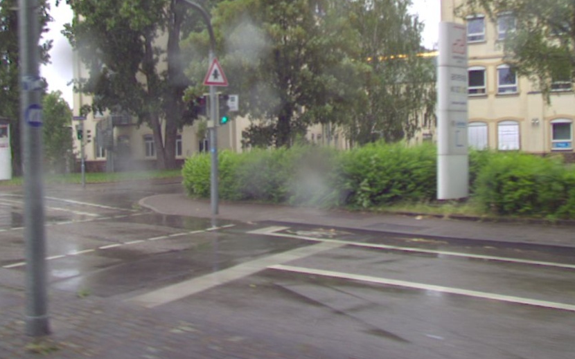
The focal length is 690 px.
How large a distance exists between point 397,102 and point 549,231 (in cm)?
2632

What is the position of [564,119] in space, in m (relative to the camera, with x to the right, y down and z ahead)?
(18.68, -3.99, 47.48)

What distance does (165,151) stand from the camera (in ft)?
170

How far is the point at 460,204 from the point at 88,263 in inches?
348

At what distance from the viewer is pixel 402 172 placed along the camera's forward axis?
16677mm

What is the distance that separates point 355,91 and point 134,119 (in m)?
25.4

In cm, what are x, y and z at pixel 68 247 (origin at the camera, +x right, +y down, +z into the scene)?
(-380, 116, 1189)

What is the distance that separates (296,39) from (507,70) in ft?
27.4

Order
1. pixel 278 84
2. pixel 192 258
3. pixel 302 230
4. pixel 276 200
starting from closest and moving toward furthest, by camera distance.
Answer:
pixel 192 258 < pixel 302 230 < pixel 276 200 < pixel 278 84

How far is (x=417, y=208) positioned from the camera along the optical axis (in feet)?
52.4

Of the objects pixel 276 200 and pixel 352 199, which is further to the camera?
pixel 276 200

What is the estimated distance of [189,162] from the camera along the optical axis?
24037mm

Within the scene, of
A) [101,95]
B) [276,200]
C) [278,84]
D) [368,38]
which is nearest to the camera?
[276,200]

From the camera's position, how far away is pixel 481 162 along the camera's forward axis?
16.9m

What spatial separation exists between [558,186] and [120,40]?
38276 mm

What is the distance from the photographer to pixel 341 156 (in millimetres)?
17684

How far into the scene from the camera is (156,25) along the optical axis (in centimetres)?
4449

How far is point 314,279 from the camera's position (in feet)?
59.6

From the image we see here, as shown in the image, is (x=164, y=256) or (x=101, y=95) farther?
(x=101, y=95)

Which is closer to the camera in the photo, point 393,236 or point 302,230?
point 393,236

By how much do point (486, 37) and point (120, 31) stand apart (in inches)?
1005

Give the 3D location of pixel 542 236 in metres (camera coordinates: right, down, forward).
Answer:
(4.30, 0.93, 11.91)

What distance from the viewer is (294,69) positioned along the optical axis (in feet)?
94.1
